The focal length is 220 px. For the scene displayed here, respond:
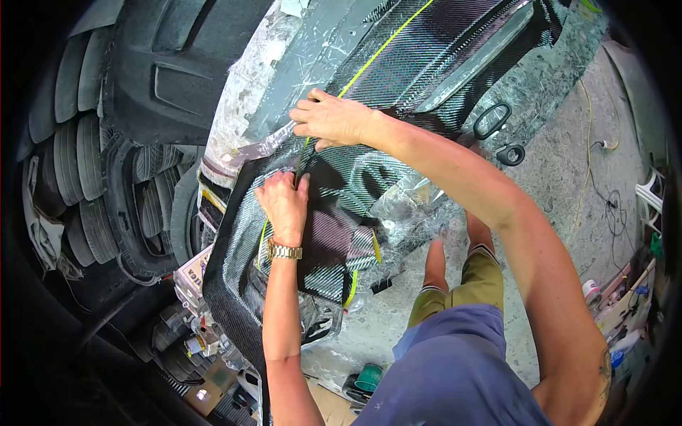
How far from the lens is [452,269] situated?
123.8 centimetres

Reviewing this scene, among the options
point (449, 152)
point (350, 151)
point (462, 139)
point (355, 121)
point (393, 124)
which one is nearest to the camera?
point (449, 152)

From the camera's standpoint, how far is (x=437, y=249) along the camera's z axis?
0.95 m

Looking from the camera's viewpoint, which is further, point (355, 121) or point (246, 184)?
point (246, 184)

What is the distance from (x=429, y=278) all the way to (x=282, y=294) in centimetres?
67.0

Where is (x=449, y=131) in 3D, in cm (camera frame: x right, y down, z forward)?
(18.0, -15.8, 32.4)

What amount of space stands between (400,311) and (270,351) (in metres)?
1.41

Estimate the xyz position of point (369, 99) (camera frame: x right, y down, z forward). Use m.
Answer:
(0.041, -0.203, 0.315)

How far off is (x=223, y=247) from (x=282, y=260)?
0.24 m

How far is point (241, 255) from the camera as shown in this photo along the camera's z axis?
49.8cm

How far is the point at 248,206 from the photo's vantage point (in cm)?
43.3

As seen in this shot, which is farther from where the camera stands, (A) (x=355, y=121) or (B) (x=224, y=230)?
(B) (x=224, y=230)

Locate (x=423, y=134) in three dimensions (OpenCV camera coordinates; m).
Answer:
(0.100, -0.112, 0.250)

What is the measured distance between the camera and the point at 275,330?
31.1 cm

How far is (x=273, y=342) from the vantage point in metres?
0.31

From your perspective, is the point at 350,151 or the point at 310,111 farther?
the point at 350,151

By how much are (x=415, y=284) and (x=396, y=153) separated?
1300mm

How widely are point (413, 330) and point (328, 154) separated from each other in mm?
553

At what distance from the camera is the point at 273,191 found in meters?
0.35

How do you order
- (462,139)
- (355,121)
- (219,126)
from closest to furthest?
(355,121)
(462,139)
(219,126)

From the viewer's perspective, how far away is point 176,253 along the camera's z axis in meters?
1.50

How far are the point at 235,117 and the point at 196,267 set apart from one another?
1.805 ft

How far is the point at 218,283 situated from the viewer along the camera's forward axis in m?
0.52
